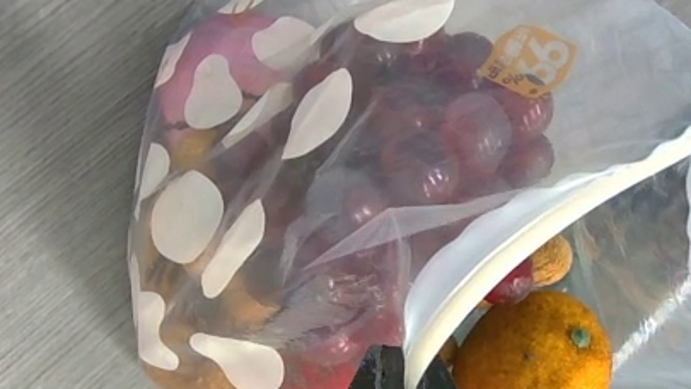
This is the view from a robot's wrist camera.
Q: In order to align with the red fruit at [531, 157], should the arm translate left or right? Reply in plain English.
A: In the photo, the red fruit at [531, 157] is found to the right of the gripper.
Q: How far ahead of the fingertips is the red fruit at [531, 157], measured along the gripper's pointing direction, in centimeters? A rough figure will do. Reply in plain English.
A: The along-axis distance from the fingertips to the red fruit at [531, 157] works out to 4 cm.
